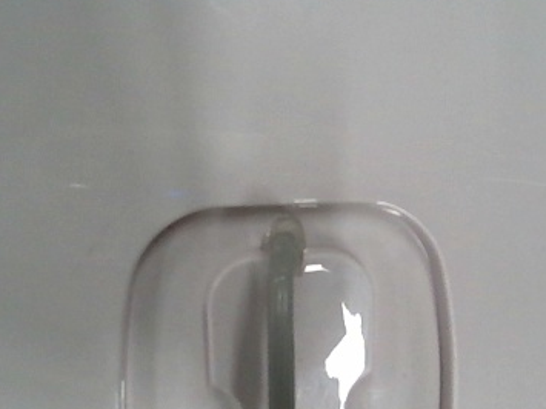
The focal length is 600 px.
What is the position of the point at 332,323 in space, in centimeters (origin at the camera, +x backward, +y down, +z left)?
(-17.6, 3.6, -1.8)

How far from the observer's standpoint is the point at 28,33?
6.28 inches

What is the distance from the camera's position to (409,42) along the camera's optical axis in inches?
6.71

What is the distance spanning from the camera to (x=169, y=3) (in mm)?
163

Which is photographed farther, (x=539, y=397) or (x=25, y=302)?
(x=539, y=397)

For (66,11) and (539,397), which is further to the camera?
(539,397)

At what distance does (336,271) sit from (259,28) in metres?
0.071

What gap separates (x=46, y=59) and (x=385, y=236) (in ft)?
0.337

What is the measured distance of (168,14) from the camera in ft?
0.534

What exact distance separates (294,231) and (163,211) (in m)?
0.037

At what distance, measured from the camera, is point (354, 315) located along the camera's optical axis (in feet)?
0.579

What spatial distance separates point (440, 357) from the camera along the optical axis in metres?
0.179

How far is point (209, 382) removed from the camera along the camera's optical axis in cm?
17.3

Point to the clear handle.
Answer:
(283, 311)

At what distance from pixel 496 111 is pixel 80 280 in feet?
0.421

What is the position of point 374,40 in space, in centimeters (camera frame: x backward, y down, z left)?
(-16.9, -4.6, -2.9)

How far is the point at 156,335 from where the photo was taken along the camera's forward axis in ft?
0.555
